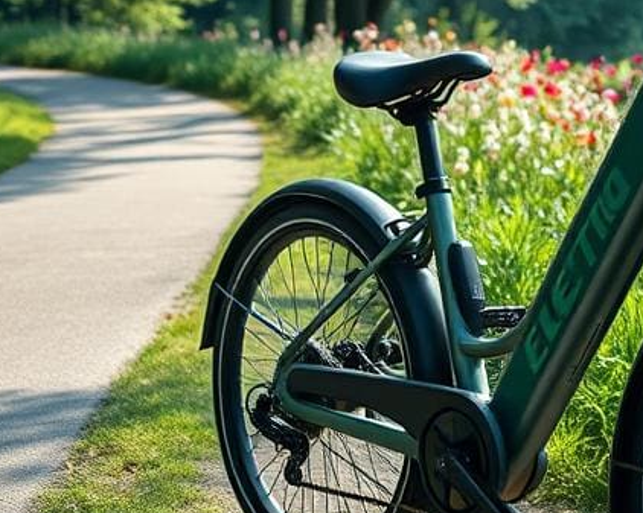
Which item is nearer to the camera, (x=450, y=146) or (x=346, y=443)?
(x=346, y=443)

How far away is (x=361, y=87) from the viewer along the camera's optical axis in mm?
3518

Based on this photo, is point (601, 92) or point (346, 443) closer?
point (346, 443)

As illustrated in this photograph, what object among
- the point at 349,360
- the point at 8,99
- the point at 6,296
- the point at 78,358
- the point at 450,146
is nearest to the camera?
the point at 349,360

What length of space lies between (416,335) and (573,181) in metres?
4.33

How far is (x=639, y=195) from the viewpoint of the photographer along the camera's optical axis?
2.78 metres

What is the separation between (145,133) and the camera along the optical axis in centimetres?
1669

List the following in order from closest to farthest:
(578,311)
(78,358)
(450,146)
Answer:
(578,311) → (78,358) → (450,146)

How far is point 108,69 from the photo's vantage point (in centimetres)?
2852

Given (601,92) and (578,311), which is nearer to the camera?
(578,311)

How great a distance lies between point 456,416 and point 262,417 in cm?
87

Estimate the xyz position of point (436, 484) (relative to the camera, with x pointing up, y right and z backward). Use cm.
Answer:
(-51, 26, -329)

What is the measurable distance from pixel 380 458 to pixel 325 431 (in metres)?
0.25

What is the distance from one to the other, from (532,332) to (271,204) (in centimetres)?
111

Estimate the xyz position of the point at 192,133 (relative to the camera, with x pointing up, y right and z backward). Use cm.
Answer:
(140, -146, -1670)

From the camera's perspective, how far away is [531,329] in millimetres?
3095

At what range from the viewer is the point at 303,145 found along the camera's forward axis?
47.2 ft

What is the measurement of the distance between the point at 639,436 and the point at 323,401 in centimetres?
114

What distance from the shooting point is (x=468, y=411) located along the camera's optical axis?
320 centimetres

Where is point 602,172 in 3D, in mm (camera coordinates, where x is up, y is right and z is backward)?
(166, 561, -2892)

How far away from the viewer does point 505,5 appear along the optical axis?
172ft

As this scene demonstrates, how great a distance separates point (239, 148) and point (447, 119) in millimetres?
5328

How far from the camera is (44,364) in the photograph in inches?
240
